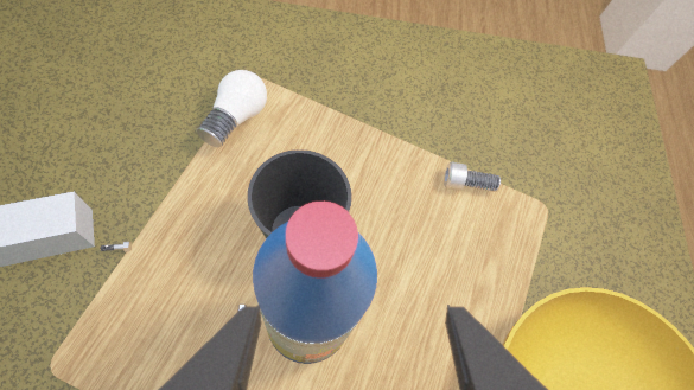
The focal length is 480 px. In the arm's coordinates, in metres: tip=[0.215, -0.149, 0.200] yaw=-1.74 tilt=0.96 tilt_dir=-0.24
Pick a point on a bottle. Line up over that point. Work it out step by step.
Bottle: at (313, 299)
Spot straight below the gripper: (319, 369)
Gap right in the image ≈ -0.012 m
Gap up in the image ≈ 0.017 m
Image right, in the arm's axes = (cos(yaw), sin(yaw)) = (cos(-1.74), sin(-1.74)) = (-0.168, -0.986)
Image up, in the arm's axes = (-sin(yaw), cos(yaw)) = (0.986, -0.168)
Move = gap right · image right + gap up · image up = -0.012 · (-0.168, -0.986) + 0.017 · (0.986, -0.168) = (0.019, 0.009) m
Target = tip + move = (0.215, -0.149) + (0.019, 0.009) = (0.234, -0.140) m
Distance to move = √(0.019² + 0.009²) = 0.021 m
Lined up before moving (within 0.02 m)? 0.021 ≥ 0.02, so no
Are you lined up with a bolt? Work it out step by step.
Bolt: at (118, 247)
Spot straight below the gripper: (319, 369)
Gap right in the image ≈ -0.164 m
Gap up in the image ≈ 0.089 m
Image right, in the arm's axes = (cos(yaw), sin(yaw)) = (cos(-1.74), sin(-1.74)) = (-0.168, -0.986)
Image up, in the arm's axes = (-sin(yaw), cos(yaw)) = (0.986, -0.168)
Move = gap right · image right + gap up · image up = -0.164 · (-0.168, -0.986) + 0.089 · (0.986, -0.168) = (0.115, 0.147) m
Target = tip + move = (0.215, -0.149) + (0.115, 0.147) = (0.330, -0.002) m
Distance to move = √(0.115² + 0.147²) = 0.187 m
Lined up (within 0.02 m)? 0.187 ≥ 0.02, so no
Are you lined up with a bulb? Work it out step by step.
Bulb: at (233, 106)
Spot straight below the gripper: (319, 369)
Gap right in the image ≈ -0.085 m
Gap up in the image ≈ 0.211 m
Image right, in the arm's axes = (cos(yaw), sin(yaw)) = (cos(-1.74), sin(-1.74)) = (-0.168, -0.986)
Image up, in the arm's axes = (-sin(yaw), cos(yaw)) = (0.986, -0.168)
Move = gap right · image right + gap up · image up = -0.085 · (-0.168, -0.986) + 0.211 · (0.986, -0.168) = (0.222, 0.048) m
Target = tip + move = (0.215, -0.149) + (0.222, 0.048) = (0.437, -0.101) m
Distance to move = √(0.222² + 0.048²) = 0.227 m
Lined up (within 0.02 m)? 0.227 ≥ 0.02, so no
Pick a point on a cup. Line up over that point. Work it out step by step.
Cup: at (294, 186)
Spot straight below the gripper: (319, 369)
Gap right in the image ≈ -0.027 m
Gap up in the image ≈ 0.136 m
Image right, in the arm's axes = (cos(yaw), sin(yaw)) = (cos(-1.74), sin(-1.74)) = (-0.168, -0.986)
Image up, in the arm's axes = (-sin(yaw), cos(yaw)) = (0.986, -0.168)
Move = gap right · image right + gap up · image up = -0.027 · (-0.168, -0.986) + 0.136 · (0.986, -0.168) = (0.139, 0.004) m
Target = tip + move = (0.215, -0.149) + (0.139, 0.004) = (0.354, -0.145) m
Distance to move = √(0.139² + 0.004²) = 0.139 m
Lined up before moving (within 0.02 m)? 0.139 ≥ 0.02, so no
